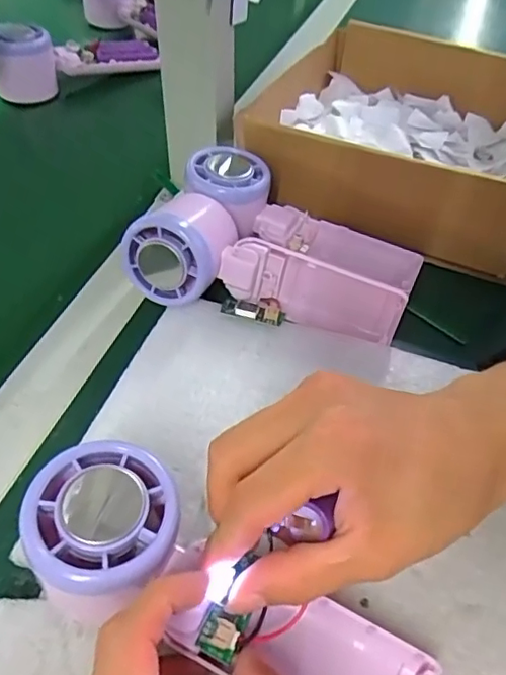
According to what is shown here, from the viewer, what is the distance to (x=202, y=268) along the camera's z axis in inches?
13.23

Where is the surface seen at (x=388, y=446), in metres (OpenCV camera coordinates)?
(0.046, 0.037, 0.194)

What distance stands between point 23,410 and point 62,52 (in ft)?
1.304

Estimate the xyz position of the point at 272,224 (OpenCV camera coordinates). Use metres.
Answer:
(0.013, -0.074, 0.379)

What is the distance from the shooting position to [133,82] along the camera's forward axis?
1.917ft

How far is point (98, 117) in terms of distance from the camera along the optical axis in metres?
0.611

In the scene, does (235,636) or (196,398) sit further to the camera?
(196,398)

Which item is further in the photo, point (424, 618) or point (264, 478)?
point (424, 618)

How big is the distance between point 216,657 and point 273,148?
0.305 m

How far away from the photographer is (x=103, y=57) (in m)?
0.570

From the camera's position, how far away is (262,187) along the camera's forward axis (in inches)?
14.82

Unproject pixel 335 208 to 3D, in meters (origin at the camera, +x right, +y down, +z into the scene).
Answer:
(0.059, -0.091, 0.408)

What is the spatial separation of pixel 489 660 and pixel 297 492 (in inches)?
4.72

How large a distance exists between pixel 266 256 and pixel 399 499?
183 millimetres

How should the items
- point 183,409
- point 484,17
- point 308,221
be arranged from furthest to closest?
1. point 484,17
2. point 308,221
3. point 183,409

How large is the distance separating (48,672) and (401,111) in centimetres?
47.0

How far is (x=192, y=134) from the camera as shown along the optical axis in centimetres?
43.6

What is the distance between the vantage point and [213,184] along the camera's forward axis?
0.366 metres

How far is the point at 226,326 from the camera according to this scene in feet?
1.130

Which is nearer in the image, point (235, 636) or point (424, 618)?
point (235, 636)

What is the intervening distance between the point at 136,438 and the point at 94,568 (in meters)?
0.098

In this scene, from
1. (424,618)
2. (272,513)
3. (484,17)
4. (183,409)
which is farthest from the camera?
(484,17)

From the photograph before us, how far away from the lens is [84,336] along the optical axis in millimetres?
344
